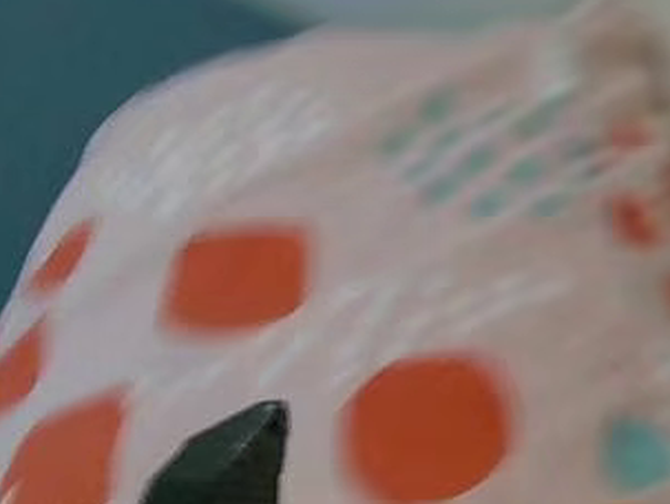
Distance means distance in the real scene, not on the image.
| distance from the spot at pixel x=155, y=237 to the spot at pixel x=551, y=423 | 220 millimetres |
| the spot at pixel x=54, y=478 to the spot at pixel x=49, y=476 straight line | 3 millimetres |
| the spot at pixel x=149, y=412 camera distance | 335 millimetres |
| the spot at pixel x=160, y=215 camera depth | 450 millimetres |
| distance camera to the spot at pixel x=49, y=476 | 331 millimetres |
